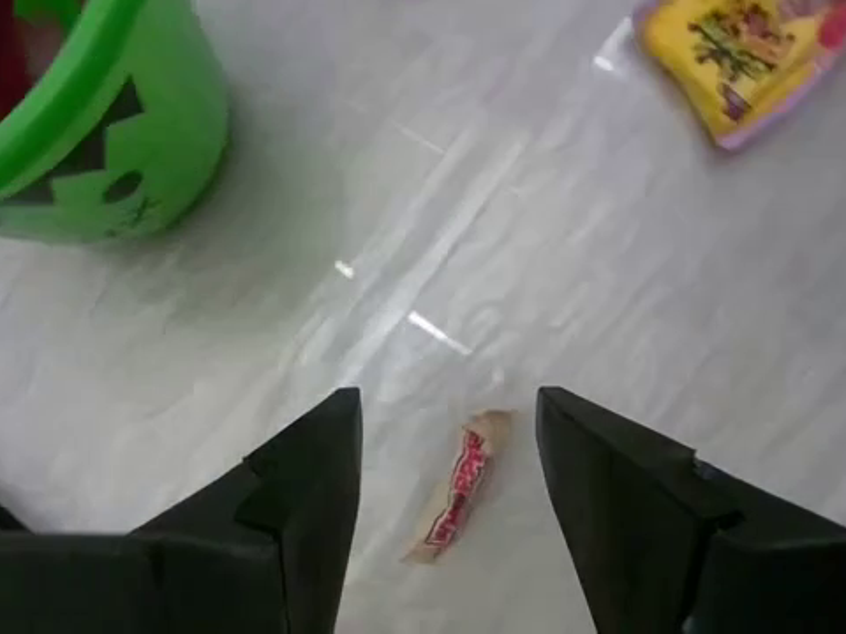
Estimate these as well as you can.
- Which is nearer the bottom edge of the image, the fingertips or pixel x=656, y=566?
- Pixel x=656, y=566 is closer to the bottom edge than the fingertips.
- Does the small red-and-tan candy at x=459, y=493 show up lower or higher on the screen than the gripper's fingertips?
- In the picture, the small red-and-tan candy at x=459, y=493 appears lower than the gripper's fingertips.
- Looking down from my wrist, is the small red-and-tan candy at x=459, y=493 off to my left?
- no
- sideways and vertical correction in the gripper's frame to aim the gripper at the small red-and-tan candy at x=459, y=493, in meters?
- You'd move 0.014 m right and 0.085 m down.
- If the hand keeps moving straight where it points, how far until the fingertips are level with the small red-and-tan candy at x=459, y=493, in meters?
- That'd be 0.092 m.
